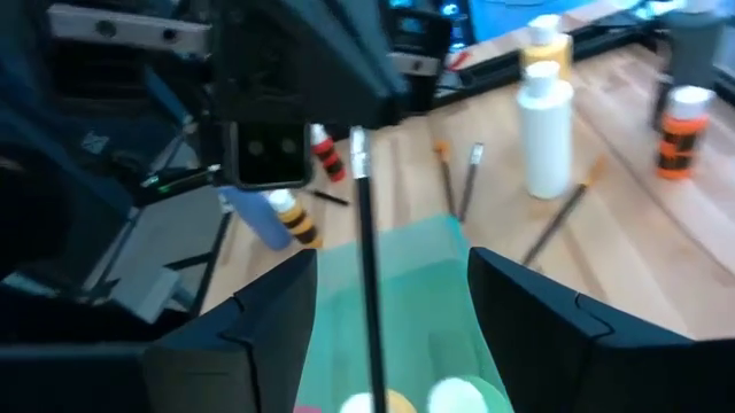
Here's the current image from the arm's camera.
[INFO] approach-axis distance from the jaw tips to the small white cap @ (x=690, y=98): 10.5 in.
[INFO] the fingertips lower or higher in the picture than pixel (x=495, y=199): Lower.
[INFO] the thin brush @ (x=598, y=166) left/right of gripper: Right.
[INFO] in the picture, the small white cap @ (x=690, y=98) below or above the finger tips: Above.
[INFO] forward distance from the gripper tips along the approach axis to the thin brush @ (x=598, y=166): 13.6 in.
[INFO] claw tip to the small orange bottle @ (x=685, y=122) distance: 15.9 in.
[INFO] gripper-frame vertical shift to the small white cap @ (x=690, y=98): 1.0 in up.
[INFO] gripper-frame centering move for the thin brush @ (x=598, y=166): 10.8 in right and 2.4 in down.
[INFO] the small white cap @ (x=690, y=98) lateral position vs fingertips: 11.7 in right.
